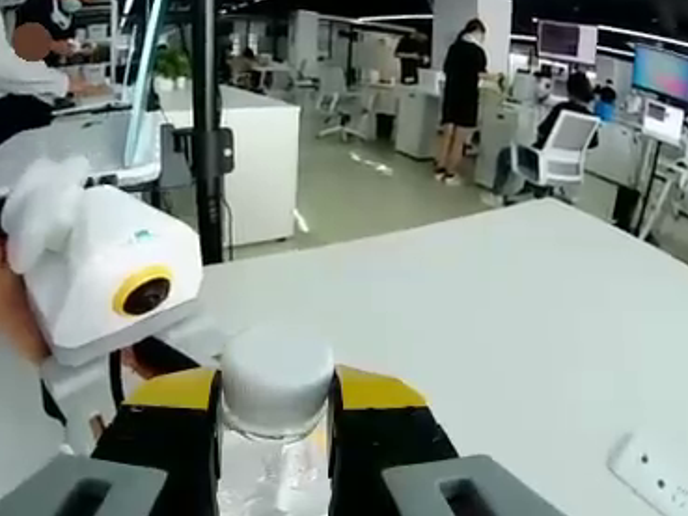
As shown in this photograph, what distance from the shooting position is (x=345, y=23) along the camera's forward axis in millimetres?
4809

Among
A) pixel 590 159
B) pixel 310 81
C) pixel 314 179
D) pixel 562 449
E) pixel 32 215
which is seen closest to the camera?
pixel 32 215

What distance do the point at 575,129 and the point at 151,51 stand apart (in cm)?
280.4

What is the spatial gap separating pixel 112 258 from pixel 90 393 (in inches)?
2.80

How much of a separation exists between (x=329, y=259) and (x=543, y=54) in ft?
11.024

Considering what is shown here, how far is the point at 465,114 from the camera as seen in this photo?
3.218 meters

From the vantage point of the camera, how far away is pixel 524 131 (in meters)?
2.976

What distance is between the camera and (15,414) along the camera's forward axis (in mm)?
217

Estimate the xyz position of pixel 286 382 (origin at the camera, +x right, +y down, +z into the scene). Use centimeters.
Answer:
(-1.5, 3.6, 10.7)

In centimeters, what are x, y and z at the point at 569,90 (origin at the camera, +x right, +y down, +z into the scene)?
(168.0, -109.4, 231.3)

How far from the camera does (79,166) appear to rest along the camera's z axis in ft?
0.439

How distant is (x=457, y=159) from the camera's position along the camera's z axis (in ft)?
11.266

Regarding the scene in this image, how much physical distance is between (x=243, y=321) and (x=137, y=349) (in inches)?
8.20

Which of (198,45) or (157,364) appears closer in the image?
(157,364)

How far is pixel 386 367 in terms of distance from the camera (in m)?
0.356

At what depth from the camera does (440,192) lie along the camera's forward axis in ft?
10.512

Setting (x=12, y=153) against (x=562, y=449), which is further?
(x=12, y=153)

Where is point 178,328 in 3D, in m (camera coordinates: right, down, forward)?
(-0.083, 0.038, 0.187)

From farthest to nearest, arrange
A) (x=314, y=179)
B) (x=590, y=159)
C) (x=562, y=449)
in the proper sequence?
(x=590, y=159) → (x=314, y=179) → (x=562, y=449)

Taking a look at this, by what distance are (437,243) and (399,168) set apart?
10.695 ft

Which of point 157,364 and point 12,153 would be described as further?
point 12,153

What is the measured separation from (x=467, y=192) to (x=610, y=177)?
2211 mm

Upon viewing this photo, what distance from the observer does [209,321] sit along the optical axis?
20.2cm
